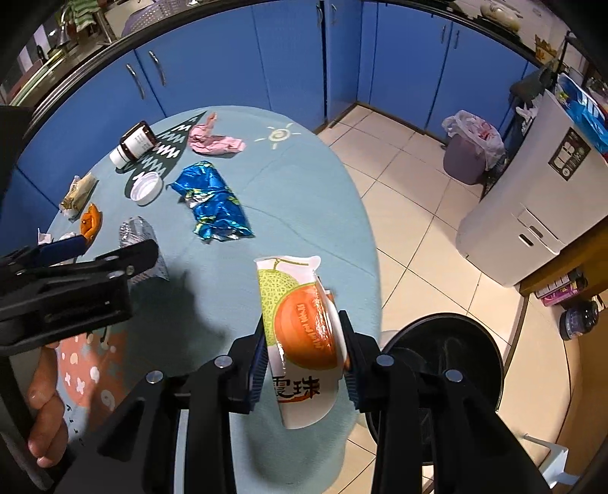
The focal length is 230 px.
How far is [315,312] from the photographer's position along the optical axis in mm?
99

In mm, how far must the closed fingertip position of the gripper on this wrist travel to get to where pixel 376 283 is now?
57

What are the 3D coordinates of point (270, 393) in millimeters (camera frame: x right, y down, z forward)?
(-21, 84, 127)

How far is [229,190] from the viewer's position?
0.182 meters

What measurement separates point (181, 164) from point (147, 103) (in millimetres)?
411

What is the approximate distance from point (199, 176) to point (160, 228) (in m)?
0.063

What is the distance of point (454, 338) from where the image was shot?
0.316 meters

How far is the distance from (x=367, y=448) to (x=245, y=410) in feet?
2.546

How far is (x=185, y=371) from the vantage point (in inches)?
5.31

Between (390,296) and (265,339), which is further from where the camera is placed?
(390,296)

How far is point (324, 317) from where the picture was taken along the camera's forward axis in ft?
0.321

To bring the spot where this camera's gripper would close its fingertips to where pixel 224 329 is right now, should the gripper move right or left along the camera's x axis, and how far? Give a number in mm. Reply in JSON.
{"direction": "left", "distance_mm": 54}

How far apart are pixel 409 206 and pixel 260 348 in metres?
0.970

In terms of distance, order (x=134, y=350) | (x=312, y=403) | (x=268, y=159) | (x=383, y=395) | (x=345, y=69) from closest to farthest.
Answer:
1. (x=383, y=395)
2. (x=312, y=403)
3. (x=134, y=350)
4. (x=268, y=159)
5. (x=345, y=69)

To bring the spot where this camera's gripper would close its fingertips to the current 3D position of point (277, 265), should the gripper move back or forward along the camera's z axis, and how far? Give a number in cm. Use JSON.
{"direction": "back", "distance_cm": 1.8}

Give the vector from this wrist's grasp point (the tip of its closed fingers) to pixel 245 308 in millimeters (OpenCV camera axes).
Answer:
(-40, -3, 23)

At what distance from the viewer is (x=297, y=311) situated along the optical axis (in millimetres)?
99

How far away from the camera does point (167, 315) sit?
153mm

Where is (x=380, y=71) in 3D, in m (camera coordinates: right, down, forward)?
(0.426, -1.035, 0.937)

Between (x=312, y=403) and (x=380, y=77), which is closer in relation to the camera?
(x=312, y=403)

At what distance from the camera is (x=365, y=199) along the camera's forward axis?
92.5 cm

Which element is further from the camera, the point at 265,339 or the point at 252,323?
the point at 252,323

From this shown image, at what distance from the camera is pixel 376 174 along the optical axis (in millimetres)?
982

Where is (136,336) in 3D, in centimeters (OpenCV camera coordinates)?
(-13.7, 6.4, 14.7)

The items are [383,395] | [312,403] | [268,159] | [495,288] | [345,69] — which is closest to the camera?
[383,395]

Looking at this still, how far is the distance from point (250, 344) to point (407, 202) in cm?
98.4

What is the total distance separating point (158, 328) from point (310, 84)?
1.070 m
